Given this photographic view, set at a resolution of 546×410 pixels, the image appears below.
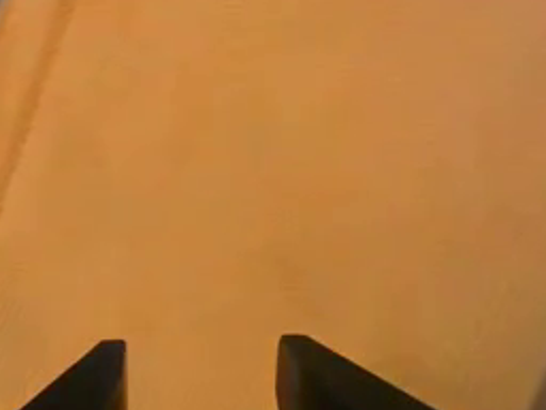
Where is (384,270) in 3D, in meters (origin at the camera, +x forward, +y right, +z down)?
(0.144, 0.021, 0.013)

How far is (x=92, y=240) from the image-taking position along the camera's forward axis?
0.168m

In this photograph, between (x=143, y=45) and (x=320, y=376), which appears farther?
(x=143, y=45)

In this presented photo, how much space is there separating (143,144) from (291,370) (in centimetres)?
8.5

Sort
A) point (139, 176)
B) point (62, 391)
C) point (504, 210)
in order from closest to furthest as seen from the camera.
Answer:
point (62, 391), point (504, 210), point (139, 176)

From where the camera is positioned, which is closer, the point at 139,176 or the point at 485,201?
the point at 485,201

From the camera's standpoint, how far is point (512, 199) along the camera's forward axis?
0.138 m

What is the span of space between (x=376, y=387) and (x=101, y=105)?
0.365 ft

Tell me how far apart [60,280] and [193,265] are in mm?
38

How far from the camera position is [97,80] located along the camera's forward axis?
173 millimetres

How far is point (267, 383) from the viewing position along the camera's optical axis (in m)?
0.149

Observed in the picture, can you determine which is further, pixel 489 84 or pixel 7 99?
pixel 7 99

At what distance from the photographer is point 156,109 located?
0.166 m

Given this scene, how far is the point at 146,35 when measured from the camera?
170 millimetres

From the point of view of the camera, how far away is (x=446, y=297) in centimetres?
14.0

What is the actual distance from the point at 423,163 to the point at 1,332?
114mm

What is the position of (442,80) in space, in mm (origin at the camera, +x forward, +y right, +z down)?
(145, 32, -24)

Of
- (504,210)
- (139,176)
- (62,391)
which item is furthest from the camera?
(139,176)

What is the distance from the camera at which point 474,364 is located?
138 millimetres

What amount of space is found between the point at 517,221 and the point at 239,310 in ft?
0.188

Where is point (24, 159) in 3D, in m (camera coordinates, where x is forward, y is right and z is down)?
(0.178, -0.067, -0.013)

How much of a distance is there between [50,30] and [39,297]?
7.1cm

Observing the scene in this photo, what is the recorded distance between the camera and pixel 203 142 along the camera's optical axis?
161mm
